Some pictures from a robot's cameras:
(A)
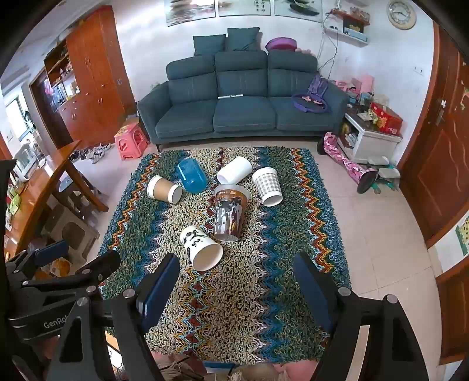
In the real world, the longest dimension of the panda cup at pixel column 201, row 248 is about 4 in.
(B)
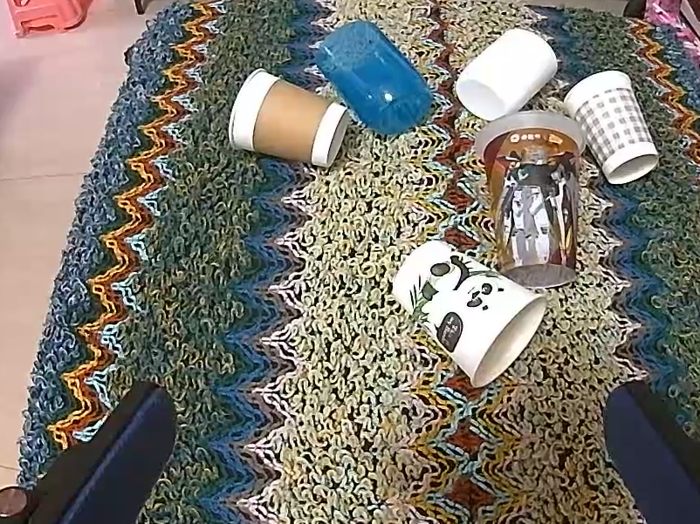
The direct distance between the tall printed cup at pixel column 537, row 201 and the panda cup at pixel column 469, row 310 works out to 4 in.
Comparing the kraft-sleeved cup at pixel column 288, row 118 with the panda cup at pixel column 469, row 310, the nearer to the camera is the panda cup.
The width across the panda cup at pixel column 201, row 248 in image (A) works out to 2 in.
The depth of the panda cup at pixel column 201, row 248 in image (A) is 13 in.
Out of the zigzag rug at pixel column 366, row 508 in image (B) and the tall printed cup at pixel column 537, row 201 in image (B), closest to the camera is the zigzag rug.
